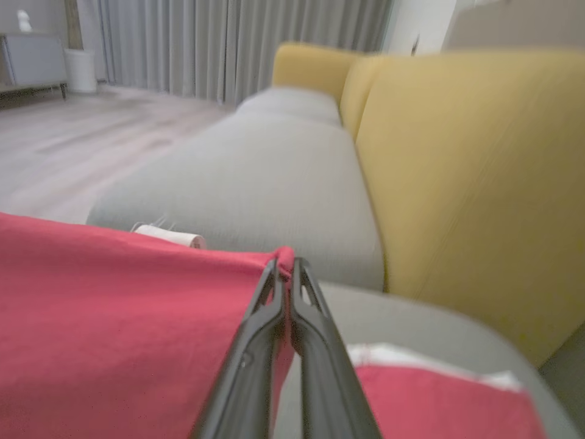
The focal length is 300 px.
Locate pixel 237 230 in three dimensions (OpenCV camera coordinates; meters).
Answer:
(-0.093, 0.019, 0.505)

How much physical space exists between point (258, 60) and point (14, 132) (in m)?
2.297

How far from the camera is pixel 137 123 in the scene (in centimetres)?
219.2

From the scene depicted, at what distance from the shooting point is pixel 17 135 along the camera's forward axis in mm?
1663

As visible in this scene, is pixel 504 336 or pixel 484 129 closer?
pixel 484 129

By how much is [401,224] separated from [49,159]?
1682mm

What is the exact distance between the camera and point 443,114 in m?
0.509

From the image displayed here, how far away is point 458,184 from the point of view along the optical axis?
420mm

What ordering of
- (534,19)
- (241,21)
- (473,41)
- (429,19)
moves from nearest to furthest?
1. (534,19)
2. (473,41)
3. (429,19)
4. (241,21)

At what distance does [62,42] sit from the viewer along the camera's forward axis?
2.591 m

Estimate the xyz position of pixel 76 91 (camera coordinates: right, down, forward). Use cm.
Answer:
(-197.9, -117.8, 274.1)

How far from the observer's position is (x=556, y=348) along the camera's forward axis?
19.18 inches

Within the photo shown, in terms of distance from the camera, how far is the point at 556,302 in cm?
44.1

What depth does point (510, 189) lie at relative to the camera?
380mm

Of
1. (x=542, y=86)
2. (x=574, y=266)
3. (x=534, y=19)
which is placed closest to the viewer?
(x=542, y=86)

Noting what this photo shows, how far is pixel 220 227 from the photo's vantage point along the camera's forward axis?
1.656ft

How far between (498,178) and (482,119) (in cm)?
8.3

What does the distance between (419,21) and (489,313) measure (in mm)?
1990

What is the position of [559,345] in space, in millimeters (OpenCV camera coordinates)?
(449, 211, 484)

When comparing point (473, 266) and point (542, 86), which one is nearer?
point (542, 86)

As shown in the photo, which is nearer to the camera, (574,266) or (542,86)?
(542,86)

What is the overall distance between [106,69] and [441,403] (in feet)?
14.052

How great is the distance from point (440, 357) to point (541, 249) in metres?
0.229
